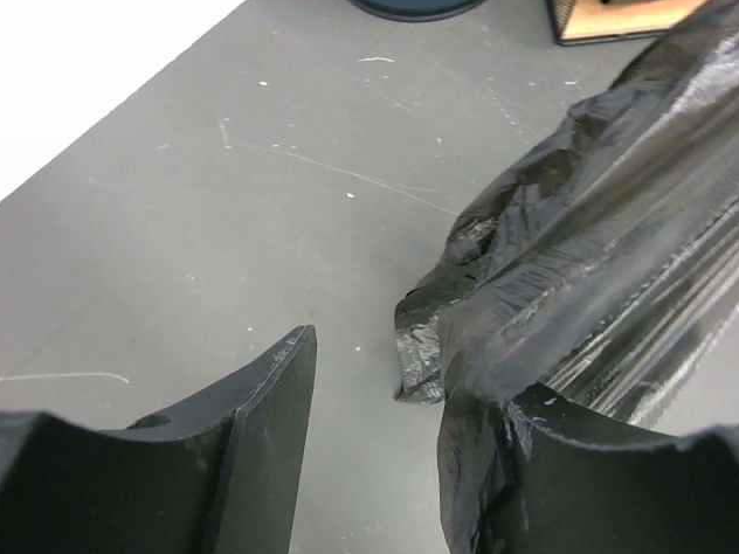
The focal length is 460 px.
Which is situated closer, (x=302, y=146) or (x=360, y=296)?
(x=360, y=296)

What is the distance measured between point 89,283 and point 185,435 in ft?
1.606

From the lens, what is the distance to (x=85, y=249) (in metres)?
0.486

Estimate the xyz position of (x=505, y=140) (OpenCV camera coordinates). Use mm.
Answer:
(144, -144, 481)

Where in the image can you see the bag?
(580, 254)

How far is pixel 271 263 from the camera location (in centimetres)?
46.1

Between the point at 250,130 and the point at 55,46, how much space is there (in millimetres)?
218

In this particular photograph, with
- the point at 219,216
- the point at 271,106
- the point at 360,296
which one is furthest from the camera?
the point at 271,106

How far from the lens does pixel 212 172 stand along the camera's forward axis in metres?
0.503

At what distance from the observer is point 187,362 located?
435 mm

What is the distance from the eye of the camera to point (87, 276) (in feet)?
1.559

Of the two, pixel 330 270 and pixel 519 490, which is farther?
pixel 330 270

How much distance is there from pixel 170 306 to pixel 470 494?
0.417 meters

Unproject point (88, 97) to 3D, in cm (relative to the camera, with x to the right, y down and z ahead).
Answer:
(-33.3, -21.3, 54.0)

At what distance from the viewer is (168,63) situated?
1.838 ft

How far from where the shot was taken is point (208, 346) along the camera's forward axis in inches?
17.27

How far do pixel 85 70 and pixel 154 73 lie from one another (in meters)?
0.073

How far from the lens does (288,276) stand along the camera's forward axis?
454 mm
